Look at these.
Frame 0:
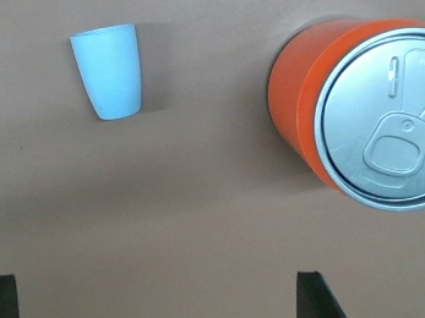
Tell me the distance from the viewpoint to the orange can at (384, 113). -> Around 17.1 inches
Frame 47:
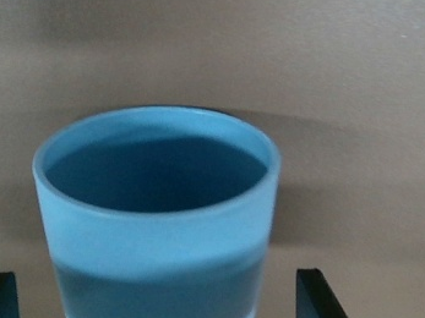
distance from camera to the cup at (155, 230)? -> Around 5.0 inches
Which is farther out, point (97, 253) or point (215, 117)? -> Point (215, 117)
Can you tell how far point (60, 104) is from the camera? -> Around 7.2 inches
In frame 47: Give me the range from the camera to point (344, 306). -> Around 8.4 inches
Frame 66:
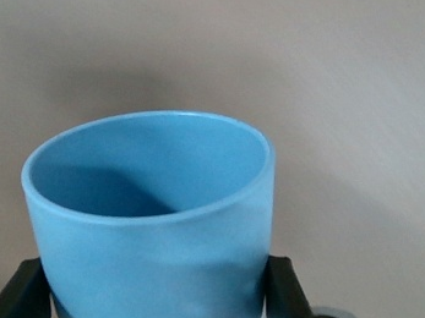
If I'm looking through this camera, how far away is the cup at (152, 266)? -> Around 4.8 inches
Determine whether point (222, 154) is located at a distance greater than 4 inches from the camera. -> Yes
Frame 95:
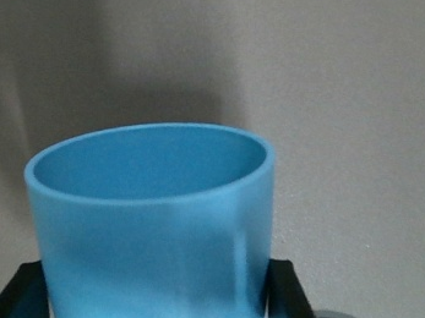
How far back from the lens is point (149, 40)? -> Around 7.1 inches
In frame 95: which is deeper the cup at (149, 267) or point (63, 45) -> Point (63, 45)
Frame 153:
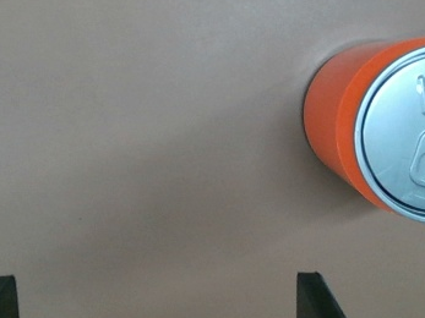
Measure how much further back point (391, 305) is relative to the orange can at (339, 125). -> Around 8.5 inches
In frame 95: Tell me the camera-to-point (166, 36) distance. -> Around 7.1 inches
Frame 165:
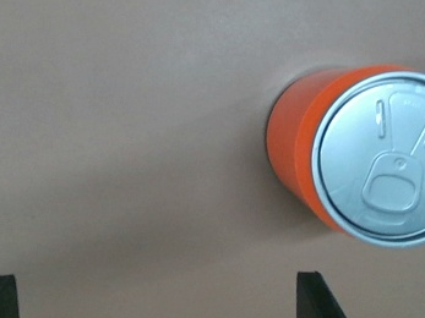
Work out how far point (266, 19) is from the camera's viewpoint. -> Around 24.3 inches
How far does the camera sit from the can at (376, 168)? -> Around 18.3 inches
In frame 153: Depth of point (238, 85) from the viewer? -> Around 24.7 inches
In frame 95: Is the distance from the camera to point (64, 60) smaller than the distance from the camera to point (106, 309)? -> No
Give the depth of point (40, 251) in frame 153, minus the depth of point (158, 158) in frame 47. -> 19.2 inches
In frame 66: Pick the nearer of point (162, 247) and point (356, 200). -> Point (162, 247)
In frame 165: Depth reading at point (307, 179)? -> Around 18.6 inches
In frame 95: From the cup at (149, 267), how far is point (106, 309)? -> Around 0.7 inches
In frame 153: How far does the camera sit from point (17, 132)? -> Around 25.4 inches
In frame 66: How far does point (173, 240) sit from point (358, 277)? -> Around 6.7 inches
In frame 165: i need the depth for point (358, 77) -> Around 18.3 inches
